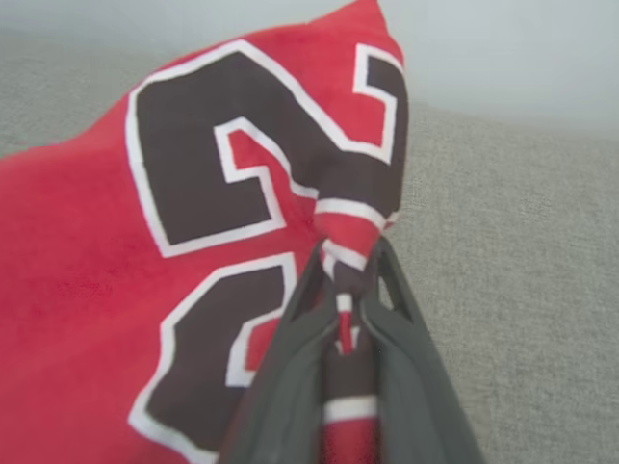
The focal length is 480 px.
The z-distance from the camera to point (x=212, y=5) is 0.401 metres.
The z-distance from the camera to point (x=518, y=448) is 0.144 metres.
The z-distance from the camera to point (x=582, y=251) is 0.203 metres.
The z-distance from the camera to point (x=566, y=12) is 0.338 metres.
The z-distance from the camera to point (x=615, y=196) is 0.234 metres.
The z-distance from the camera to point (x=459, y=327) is 0.172 metres.
